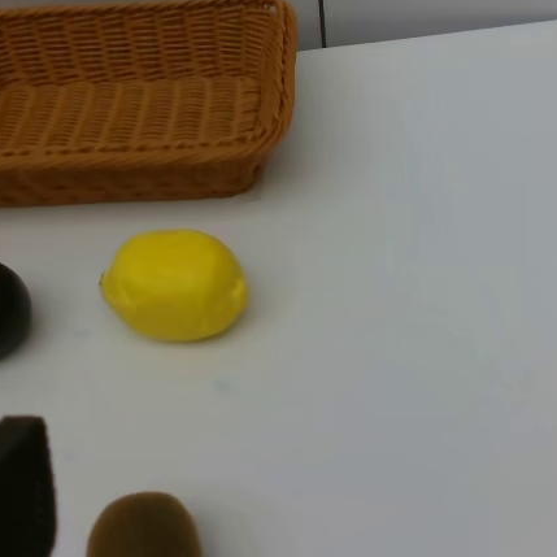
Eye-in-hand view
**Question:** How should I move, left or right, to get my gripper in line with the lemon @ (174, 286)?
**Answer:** left

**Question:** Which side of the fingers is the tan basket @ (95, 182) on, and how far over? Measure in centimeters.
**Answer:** left 14.0 centimeters

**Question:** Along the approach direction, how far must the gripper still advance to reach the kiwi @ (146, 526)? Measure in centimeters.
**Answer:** 17.5 centimeters

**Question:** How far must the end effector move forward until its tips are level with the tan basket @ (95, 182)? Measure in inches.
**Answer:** 15.9 inches

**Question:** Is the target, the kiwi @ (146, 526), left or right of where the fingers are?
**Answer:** left

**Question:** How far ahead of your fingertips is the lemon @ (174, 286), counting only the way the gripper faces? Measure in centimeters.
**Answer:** 29.6 centimeters

